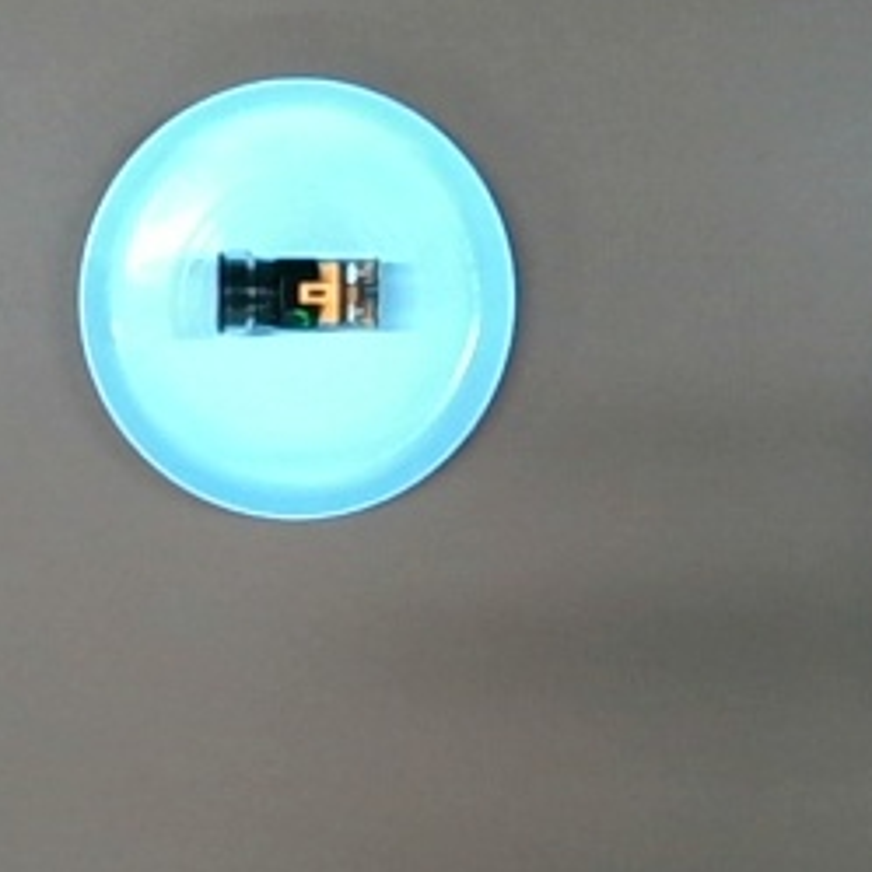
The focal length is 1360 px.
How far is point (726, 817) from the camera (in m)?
0.623
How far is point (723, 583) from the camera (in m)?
0.606
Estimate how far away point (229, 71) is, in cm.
58.3
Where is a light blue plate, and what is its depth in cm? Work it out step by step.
Location: (295, 166)
Edge pixels: (297, 82), (297, 516)
Span in pixels = 516 - 82 = 434 px
Physical span: about 18.4 cm
Distance from the camera = focal length * physical span / span in pixels = 1360 * 18.4 / 434 = 57.7 cm
